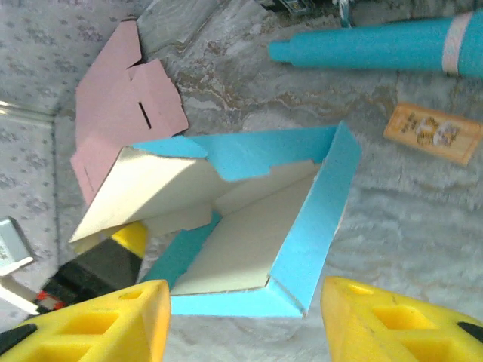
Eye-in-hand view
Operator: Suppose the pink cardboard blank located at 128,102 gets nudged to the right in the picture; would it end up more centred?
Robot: yes
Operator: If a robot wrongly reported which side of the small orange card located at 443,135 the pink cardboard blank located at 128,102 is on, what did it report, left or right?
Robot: right
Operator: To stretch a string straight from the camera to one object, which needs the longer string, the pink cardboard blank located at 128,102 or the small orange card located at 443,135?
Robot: the pink cardboard blank
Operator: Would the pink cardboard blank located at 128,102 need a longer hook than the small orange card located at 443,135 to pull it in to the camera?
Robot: yes
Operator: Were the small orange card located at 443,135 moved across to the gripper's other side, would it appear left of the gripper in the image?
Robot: yes
